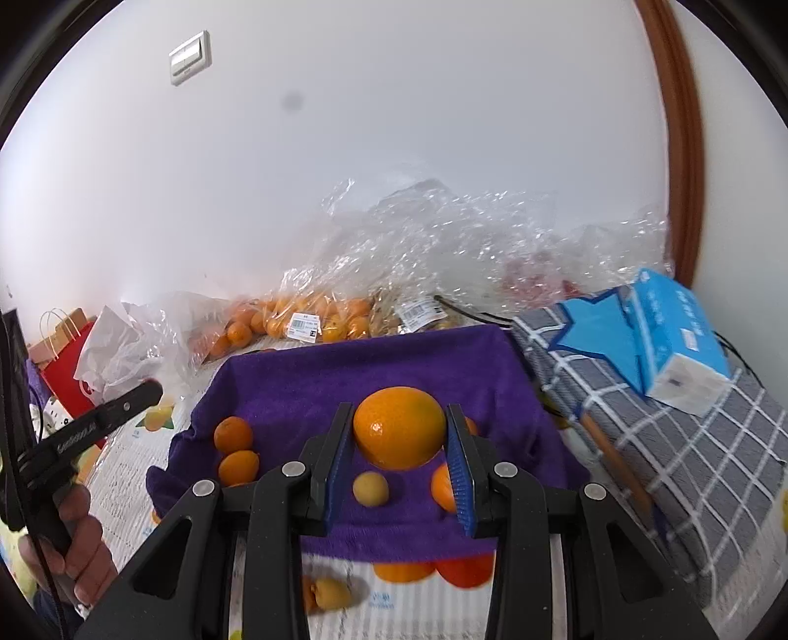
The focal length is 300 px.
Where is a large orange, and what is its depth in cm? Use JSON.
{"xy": [400, 427], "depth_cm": 10.1}
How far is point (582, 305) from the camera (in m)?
0.290
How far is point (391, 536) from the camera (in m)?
0.154
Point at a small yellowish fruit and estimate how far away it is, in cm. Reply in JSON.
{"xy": [371, 488], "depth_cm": 19.5}
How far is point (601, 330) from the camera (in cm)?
26.3
